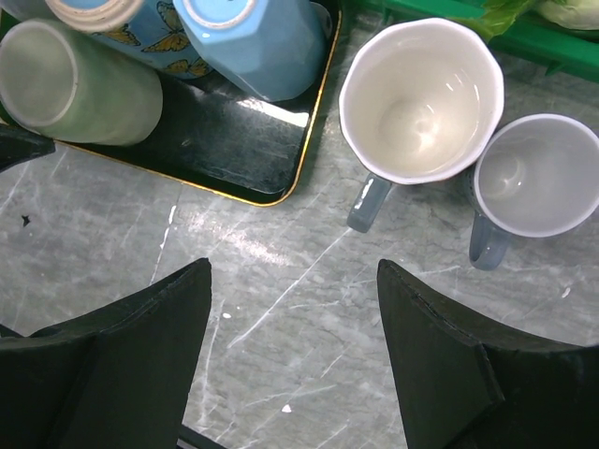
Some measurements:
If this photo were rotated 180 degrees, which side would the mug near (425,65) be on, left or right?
left
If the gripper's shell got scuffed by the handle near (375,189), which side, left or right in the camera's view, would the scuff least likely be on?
left
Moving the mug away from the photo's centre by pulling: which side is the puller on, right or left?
right
